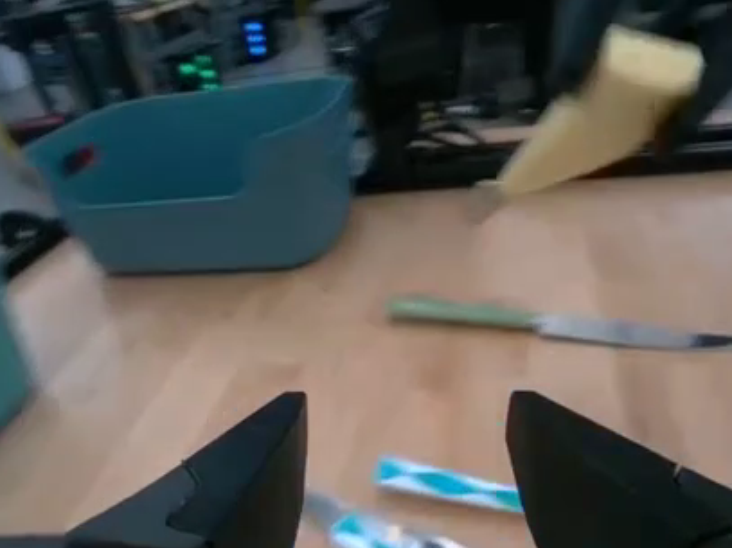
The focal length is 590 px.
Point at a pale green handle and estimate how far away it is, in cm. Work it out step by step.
Position in the image: (430, 309)
Edge pixels: (389, 306), (534, 319)
Size in pixels = sqrt((534 - 389)**2 + (319 - 306)**2) = 146 px
Actual size ~ 10.2 cm
Distance from the camera = focal length * actual size / size in pixels = 590 * 10.2 / 146 = 41.2 cm
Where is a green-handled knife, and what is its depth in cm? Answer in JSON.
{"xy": [565, 327], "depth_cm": 38.2}
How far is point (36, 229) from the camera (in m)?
0.65
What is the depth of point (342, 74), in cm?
56.5
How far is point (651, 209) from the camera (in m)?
0.51
